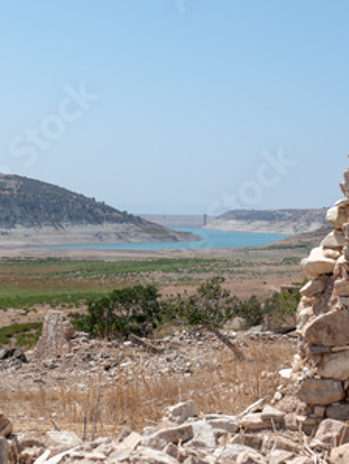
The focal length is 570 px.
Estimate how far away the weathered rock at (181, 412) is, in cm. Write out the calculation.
Edges: (164, 418), (195, 405)
Real size ≈ 35.0 cm
Size in the image = √((195 − 164)² + (418 − 405)²) = 34 px
Distance from the camera = focal length × real size ÷ size in the image = 570 × 35.0 ÷ 34 = 586.8 cm
